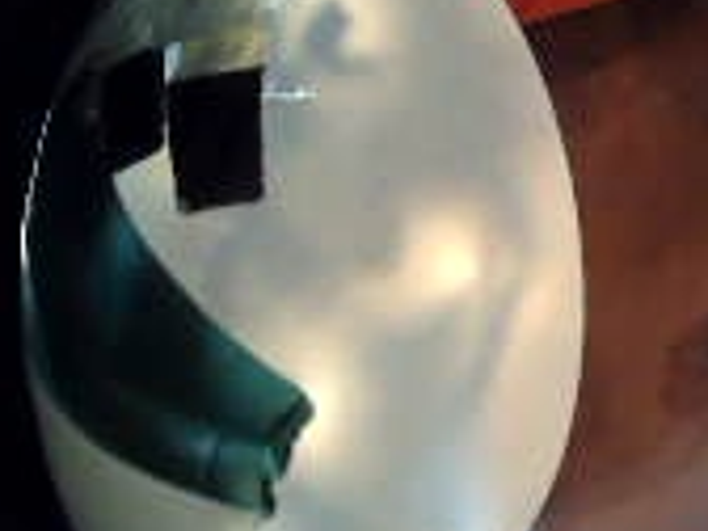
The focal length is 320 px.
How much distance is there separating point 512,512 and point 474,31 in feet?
1.291

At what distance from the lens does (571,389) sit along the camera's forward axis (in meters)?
0.193

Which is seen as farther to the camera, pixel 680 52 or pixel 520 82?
pixel 680 52

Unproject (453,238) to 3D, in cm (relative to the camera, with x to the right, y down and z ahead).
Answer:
(6.2, -1.8, 20.9)

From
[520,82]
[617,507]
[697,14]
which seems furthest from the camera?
[617,507]

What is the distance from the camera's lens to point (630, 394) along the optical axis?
80.6 centimetres

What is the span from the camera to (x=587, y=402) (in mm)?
866

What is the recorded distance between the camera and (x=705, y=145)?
60.7 cm

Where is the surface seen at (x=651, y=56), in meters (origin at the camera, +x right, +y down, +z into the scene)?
(0.860, -0.808, 0.662)

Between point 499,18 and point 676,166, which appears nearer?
point 499,18

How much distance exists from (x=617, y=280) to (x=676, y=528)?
165.4 cm

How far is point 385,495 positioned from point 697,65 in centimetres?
152.8

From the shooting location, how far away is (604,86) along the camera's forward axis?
0.740 m

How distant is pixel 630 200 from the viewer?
29.29 inches

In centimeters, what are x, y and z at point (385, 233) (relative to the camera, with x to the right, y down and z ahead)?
(2.0, -2.0, 22.3)

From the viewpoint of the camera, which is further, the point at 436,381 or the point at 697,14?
the point at 697,14

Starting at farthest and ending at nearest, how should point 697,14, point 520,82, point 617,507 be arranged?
1. point 617,507
2. point 697,14
3. point 520,82

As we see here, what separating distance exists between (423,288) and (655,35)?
1313 mm

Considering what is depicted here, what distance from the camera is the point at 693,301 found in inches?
26.73

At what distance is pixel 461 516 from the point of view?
0.237m

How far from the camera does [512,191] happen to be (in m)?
0.194

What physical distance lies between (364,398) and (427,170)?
0.164 m

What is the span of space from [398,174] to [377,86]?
0.063m
